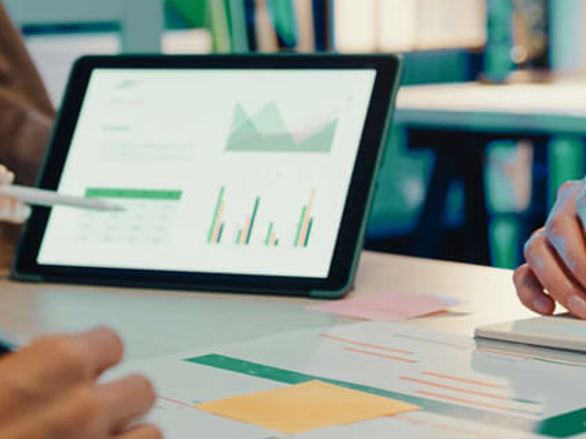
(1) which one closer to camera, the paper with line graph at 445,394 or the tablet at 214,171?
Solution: paper with line graph
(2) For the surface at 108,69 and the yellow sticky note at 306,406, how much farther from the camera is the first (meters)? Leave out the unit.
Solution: 0.38
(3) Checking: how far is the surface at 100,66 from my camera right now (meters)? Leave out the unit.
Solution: 1.29
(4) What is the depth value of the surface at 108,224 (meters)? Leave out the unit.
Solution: 1.25
